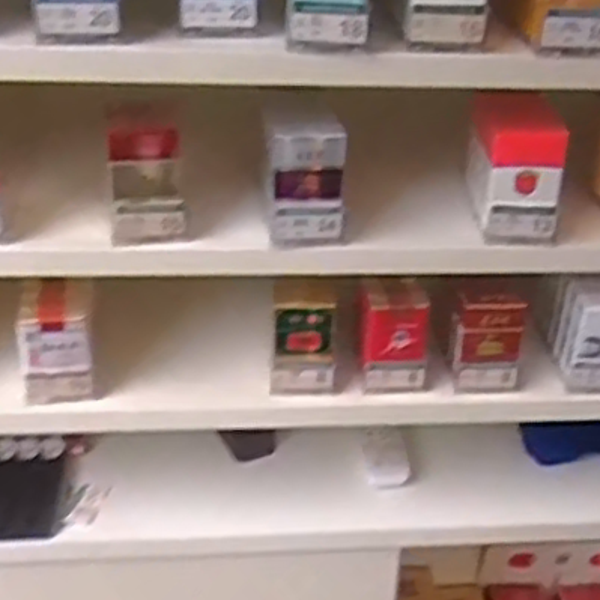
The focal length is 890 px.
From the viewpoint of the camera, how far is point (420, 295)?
806 millimetres

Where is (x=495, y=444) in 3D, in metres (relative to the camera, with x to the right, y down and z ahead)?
(0.219, 0.161, 1.002)

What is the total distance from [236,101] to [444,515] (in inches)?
19.33

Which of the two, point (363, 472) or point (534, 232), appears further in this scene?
point (363, 472)

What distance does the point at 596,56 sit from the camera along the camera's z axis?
65.8 centimetres

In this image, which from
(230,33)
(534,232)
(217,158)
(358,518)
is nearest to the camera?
(230,33)

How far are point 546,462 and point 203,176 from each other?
0.50 meters

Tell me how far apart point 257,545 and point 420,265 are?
385 mm

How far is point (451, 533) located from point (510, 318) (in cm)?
27.8

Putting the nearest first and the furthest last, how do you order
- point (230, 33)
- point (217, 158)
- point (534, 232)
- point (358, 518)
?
point (230, 33)
point (534, 232)
point (217, 158)
point (358, 518)

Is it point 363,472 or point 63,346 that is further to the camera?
point 363,472

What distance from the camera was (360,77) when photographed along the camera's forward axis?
2.250 feet

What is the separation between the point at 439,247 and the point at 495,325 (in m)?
0.10

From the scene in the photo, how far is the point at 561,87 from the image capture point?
68.0 cm

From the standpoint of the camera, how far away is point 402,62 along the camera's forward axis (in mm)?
668

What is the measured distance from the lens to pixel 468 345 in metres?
0.82

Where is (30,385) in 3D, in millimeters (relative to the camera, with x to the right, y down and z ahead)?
(-237, 75, 804)

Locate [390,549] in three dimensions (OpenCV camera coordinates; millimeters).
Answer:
(97, 267, 969)

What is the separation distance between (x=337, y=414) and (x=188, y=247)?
0.23 meters

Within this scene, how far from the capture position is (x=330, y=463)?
0.99 metres

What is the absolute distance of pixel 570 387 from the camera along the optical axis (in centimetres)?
85.2

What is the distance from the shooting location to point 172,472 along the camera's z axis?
0.99 meters

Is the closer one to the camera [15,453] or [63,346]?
[63,346]
